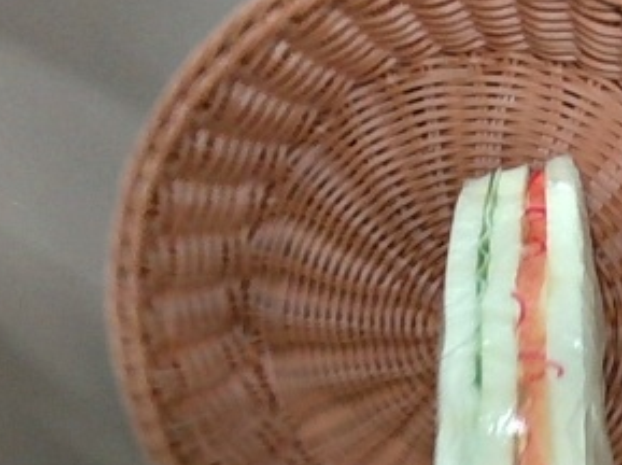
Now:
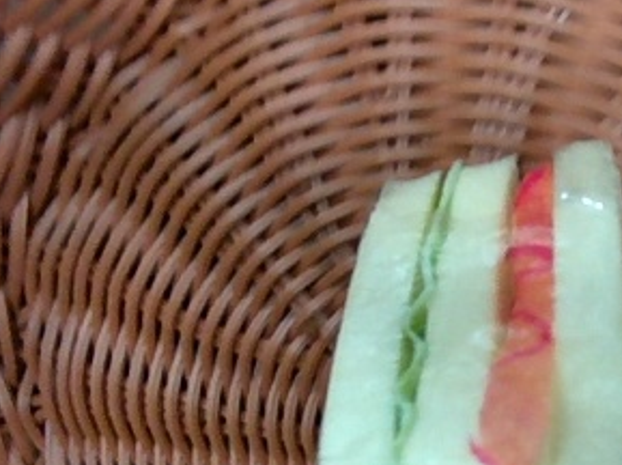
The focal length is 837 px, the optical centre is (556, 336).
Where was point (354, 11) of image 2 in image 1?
[407, 110]
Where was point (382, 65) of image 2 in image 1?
[424, 135]
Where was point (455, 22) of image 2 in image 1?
[459, 109]
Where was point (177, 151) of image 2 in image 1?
[324, 192]
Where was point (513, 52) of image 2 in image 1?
[489, 120]
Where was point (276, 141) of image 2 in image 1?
[375, 180]
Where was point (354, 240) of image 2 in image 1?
[420, 226]
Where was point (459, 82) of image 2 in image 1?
[464, 139]
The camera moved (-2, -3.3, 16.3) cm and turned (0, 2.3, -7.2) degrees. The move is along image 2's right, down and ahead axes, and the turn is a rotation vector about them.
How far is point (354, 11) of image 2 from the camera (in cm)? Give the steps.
Same point in image 1: (407, 110)
Lens distortion: small
Corrected for the turn = (407, 110) rotated by (0, -2.3, 7.2) degrees = (402, 89)
Disparity in y = 89 − 11 = 78 px
Pixels from centre = 89 − 336 = -247 px
Depth = (focal length × move down − pixels from centre × move ahead) / disparity = (837 × (-3.3) − (-247) × 16.3) / 78 = (-2762.1 − (-4026.1)) / 78 = 1264 / 78 = 16.2 cm
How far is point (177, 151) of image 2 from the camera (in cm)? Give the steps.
Same point in image 1: (324, 192)
Lens distortion: small
Corrected for the turn = (324, 192) rotated by (0, -2.3, 7.2) degrees = (308, 160)
Disparity in x = 308 − 177 = 131 px
Pixels from centre = 308 − 556 = -248 px
Depth = (focal length × move right − pixels from centre × move ahead) / disparity = (837 × (-2) − (-248) × 16.3) / 131 = (-1674 − (-4042.4)) / 131 = 2368.4 / 131 = 18.1 cm
